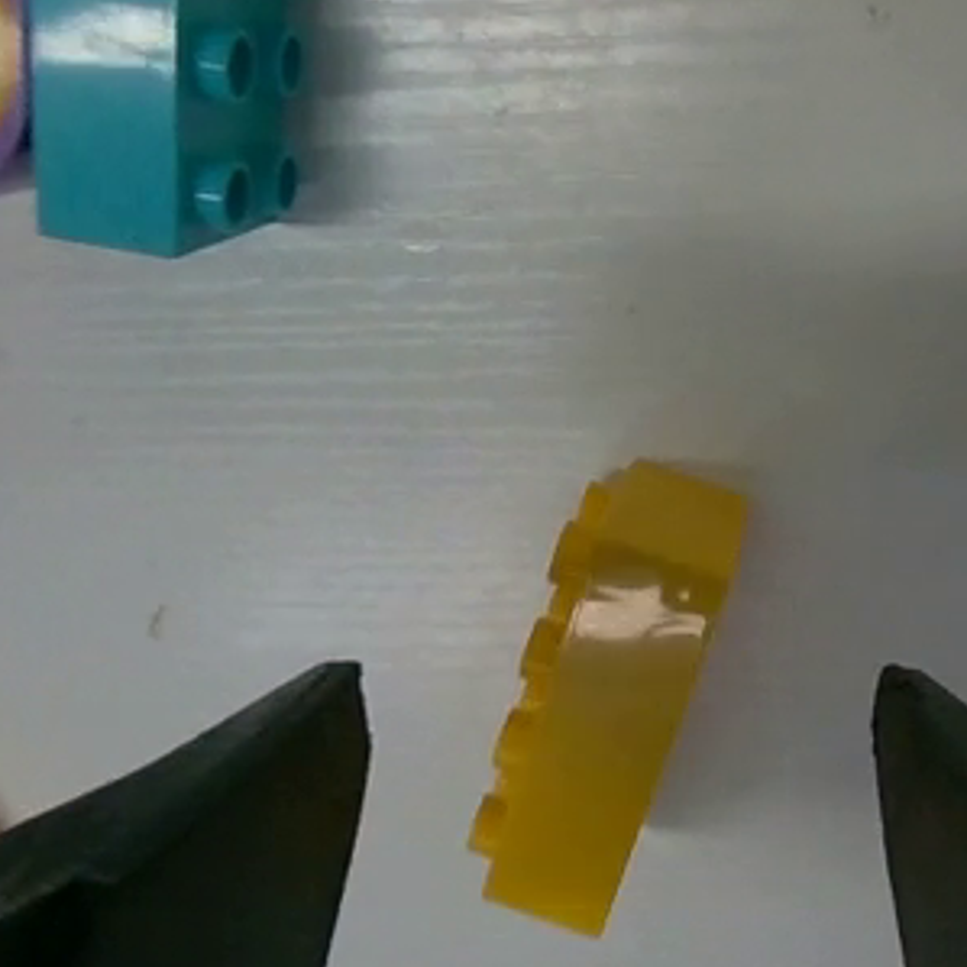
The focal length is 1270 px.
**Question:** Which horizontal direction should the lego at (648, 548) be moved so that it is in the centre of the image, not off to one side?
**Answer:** left

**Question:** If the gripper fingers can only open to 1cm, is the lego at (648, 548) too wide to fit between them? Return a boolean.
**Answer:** true

